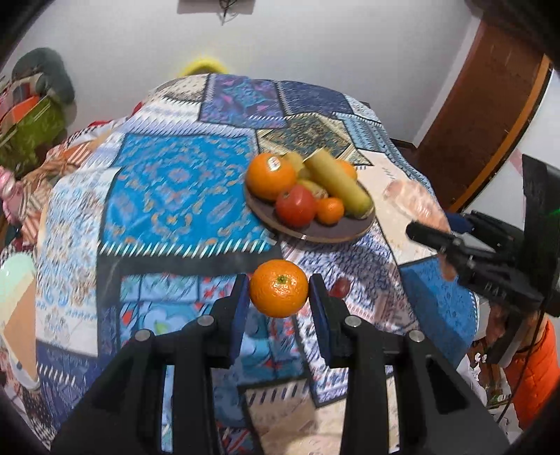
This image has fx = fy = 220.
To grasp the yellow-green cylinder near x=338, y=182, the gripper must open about 4 cm.
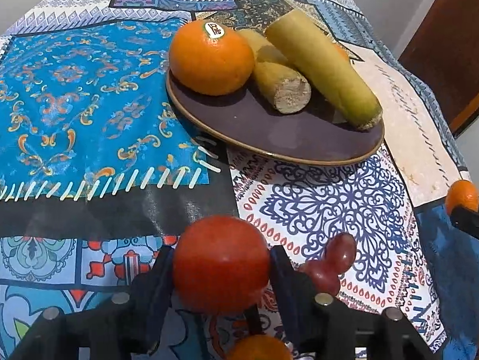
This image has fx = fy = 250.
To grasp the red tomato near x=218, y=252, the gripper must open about 4 cm.
